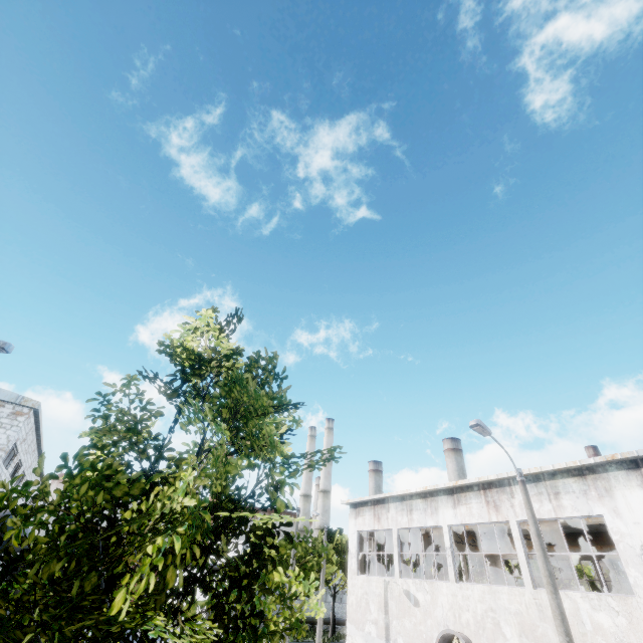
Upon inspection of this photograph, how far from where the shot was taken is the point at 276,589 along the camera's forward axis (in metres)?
5.07

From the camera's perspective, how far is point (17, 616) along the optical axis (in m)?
3.13

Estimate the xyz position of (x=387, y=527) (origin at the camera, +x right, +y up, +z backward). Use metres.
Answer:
(4.52, -14.17, -22.06)

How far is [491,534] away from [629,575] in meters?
24.6

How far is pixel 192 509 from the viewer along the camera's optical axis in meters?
3.42

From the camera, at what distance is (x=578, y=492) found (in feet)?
47.3

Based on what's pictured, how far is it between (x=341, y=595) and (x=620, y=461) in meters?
44.8

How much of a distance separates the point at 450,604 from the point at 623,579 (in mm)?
24471

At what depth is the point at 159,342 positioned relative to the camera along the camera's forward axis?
5.67 m

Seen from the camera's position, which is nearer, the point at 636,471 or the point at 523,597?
the point at 636,471

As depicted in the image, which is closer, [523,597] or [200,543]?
[200,543]

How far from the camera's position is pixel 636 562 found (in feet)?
39.9

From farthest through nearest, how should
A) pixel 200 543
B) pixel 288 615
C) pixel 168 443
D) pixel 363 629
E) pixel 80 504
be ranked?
pixel 363 629 > pixel 288 615 > pixel 168 443 > pixel 200 543 > pixel 80 504

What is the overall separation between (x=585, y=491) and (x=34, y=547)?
19062 mm

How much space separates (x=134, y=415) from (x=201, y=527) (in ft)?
5.44

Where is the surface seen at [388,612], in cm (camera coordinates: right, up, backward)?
(405, -1763, -1948)

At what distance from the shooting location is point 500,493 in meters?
17.0

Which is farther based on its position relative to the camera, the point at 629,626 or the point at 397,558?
the point at 397,558

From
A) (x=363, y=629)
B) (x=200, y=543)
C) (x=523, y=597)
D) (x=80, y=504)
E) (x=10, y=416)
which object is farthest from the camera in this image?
(x=363, y=629)

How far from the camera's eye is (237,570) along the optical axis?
3592mm

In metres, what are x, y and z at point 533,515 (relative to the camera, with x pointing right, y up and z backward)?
(7.71, -7.06, -11.67)

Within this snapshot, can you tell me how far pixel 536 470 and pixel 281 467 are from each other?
53.4 ft

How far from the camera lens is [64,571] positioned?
3.39 metres
